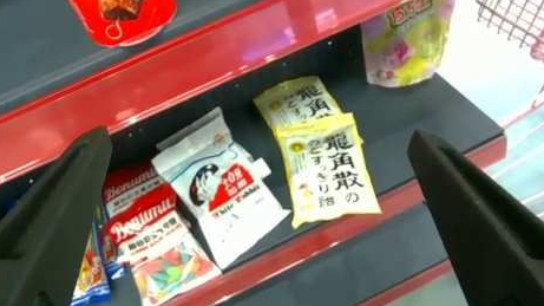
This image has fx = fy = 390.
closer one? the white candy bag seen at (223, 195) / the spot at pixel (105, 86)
spot at pixel (105, 86)
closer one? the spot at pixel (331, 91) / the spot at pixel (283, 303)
spot at pixel (331, 91)
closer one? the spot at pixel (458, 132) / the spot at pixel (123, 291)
spot at pixel (123, 291)
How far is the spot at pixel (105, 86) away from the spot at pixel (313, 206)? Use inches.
16.5
